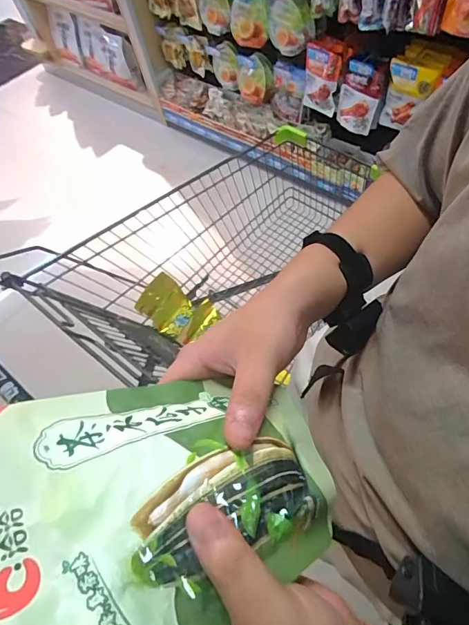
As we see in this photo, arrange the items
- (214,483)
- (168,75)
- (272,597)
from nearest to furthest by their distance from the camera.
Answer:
(272,597), (214,483), (168,75)

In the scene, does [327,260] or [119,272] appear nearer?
[327,260]

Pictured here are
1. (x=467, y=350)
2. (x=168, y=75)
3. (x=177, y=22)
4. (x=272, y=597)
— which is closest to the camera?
(x=272, y=597)

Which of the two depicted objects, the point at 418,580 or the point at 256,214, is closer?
the point at 418,580

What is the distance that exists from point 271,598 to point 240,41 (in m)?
2.059

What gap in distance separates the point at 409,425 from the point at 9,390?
53.9 centimetres

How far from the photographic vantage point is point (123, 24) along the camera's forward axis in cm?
230.1

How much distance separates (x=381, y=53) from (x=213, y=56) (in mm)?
944

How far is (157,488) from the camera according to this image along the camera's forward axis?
0.729ft

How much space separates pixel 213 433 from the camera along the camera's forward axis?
254 mm

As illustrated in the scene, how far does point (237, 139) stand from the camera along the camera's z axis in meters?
2.187

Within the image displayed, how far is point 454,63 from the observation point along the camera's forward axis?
1.312 meters

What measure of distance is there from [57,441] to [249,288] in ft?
3.842

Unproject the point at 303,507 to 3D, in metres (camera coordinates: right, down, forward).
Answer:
(0.045, 0.118, 0.254)

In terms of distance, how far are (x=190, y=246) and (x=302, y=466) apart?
0.968 m

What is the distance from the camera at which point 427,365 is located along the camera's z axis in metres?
0.302

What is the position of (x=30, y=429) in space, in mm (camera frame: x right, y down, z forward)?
(-101, 59, 233)

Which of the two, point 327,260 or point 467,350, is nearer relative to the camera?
point 467,350

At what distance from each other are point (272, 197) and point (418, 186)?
3.148 feet

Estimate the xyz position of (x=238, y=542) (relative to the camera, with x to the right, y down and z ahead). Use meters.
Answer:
(0.005, 0.113, 0.213)

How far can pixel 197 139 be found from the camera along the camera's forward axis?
2531 mm

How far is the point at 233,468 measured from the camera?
24.1cm

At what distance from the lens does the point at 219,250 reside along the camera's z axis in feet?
4.178
